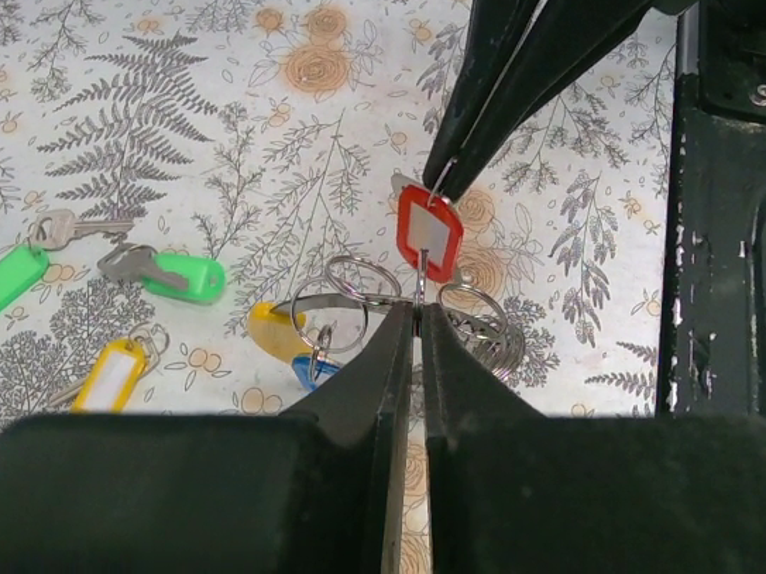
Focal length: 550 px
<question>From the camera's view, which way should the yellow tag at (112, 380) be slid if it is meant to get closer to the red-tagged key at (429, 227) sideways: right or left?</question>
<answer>right</answer>
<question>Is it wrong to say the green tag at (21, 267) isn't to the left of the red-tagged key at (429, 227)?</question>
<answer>yes</answer>
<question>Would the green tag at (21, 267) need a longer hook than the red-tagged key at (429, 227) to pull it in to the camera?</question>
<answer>yes</answer>
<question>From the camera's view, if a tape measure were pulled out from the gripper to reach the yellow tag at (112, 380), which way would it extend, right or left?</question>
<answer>left</answer>
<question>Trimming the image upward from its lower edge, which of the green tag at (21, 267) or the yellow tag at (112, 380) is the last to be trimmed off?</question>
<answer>the green tag</answer>
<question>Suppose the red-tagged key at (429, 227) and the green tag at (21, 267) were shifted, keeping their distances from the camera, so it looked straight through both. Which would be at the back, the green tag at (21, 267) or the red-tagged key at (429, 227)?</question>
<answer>the green tag</answer>
